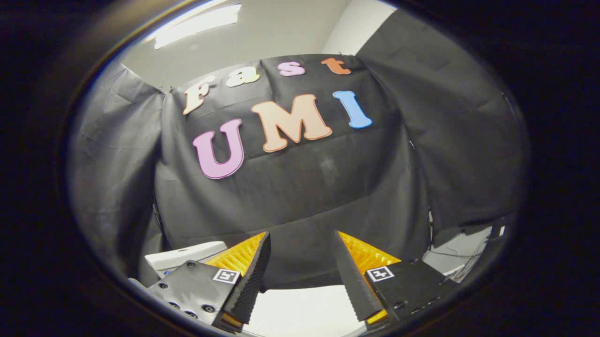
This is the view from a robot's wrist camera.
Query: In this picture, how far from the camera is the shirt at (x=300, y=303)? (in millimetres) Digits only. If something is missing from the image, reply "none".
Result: none
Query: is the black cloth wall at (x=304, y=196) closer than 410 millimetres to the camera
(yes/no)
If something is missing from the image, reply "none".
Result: No
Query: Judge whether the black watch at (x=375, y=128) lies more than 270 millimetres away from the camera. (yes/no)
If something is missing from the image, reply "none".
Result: none
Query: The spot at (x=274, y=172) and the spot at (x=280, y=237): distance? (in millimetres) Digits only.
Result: 314
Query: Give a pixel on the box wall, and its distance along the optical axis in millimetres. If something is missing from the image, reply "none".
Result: none
